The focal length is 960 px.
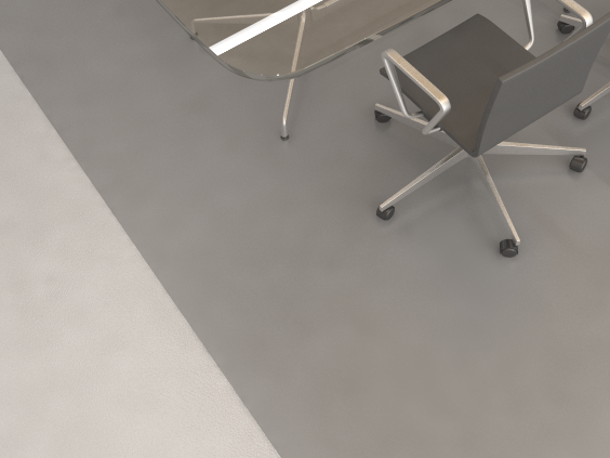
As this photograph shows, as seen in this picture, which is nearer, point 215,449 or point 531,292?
point 215,449

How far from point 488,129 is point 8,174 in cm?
174

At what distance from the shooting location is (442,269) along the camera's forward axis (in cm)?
314

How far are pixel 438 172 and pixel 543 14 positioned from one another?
3.08 ft

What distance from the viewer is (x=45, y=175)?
11.2 feet

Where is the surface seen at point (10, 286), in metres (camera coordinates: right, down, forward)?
(-0.99, 0.19, 3.17)

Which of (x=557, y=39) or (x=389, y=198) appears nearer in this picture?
(x=389, y=198)

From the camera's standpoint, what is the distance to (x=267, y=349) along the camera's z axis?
300cm

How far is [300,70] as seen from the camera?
268cm

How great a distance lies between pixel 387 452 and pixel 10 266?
4.56 feet

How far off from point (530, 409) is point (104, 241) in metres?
1.46

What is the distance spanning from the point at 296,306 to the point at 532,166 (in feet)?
3.16

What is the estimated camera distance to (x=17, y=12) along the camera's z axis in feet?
12.8

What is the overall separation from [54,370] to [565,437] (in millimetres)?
1526

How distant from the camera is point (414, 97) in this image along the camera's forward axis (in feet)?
9.79

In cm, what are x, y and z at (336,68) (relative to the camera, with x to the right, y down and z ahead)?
(12, -61, 364)

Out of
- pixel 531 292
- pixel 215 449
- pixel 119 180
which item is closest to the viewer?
pixel 215 449

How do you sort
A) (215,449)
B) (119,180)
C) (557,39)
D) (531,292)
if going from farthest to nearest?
(557,39)
(119,180)
(531,292)
(215,449)

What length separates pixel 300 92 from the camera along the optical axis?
3585 millimetres

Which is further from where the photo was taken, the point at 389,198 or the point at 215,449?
the point at 389,198

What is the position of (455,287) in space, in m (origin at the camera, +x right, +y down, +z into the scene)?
(0.47, 0.18, 3.10)

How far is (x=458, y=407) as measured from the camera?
288 centimetres

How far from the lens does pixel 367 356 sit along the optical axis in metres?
2.98
